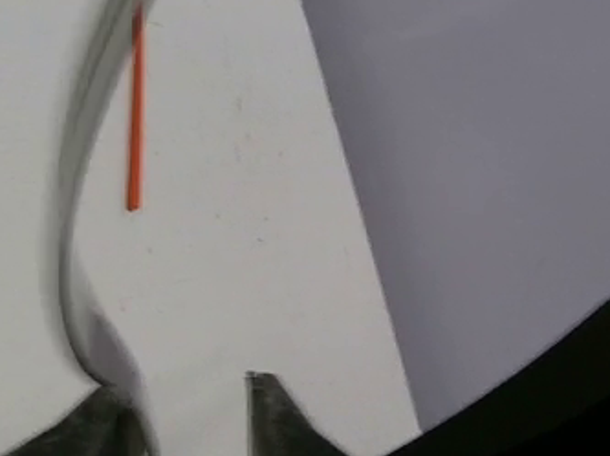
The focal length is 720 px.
**Okay, point 41,224 versus point 169,279: which one's closer to the camera? Tell me briefly.**
That's point 41,224.

**What depth would a depth sensor at the camera report for point 477,390, in centimetres? Tell me briefly.**
Depth: 75.8 cm.

**what depth is point 317,171 at
(in centimetres) Tell me briefly.**
Looks like 66.1 cm.

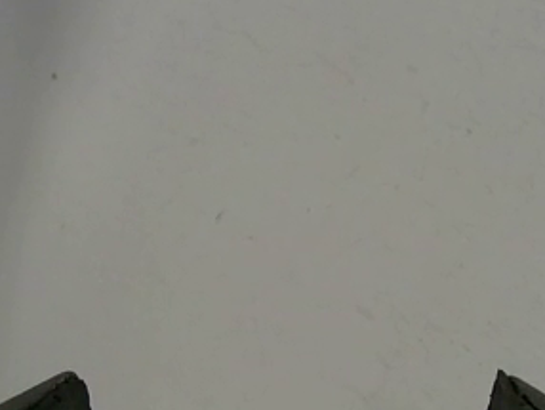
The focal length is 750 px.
**Okay, point 170,187 versus point 332,206: which one's closer to the camera? Tell me briefly.**
That's point 332,206.

**What depth would a depth sensor at the camera report for point 103,370, in centimetres? Tell me briefly.**
Depth: 42.2 cm.

**what depth is point 326,100 at
(in centimetres) Tell me briefly.**
Looks like 34.5 cm.

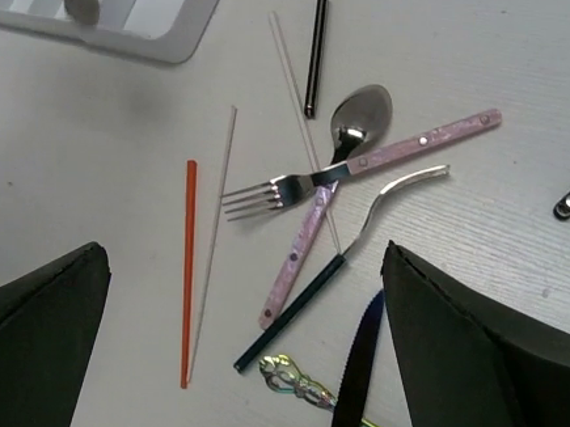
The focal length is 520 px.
**Okay, point 473,49 versus point 54,195: which one's closer to the camera? Tell me briefly.**
That's point 473,49.

**What depth would a depth sensor at the camera report for point 518,287, in centimetres? Tell me briefly.**
Depth: 34.4 cm.

**what depth is point 136,288 at
(in centimetres) Tell me briefly.**
Looks like 43.4 cm.

